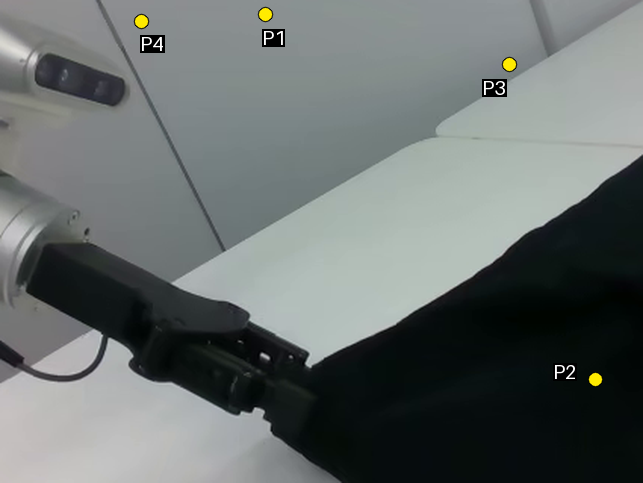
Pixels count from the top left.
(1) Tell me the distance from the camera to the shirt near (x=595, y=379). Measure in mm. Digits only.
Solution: 395
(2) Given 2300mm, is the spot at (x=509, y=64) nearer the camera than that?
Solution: yes
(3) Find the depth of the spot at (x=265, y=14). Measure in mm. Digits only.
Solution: 841
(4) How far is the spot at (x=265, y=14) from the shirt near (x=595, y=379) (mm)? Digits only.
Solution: 548
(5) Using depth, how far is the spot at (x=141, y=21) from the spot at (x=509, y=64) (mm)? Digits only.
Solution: 381
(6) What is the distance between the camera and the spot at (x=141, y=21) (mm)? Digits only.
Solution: 801
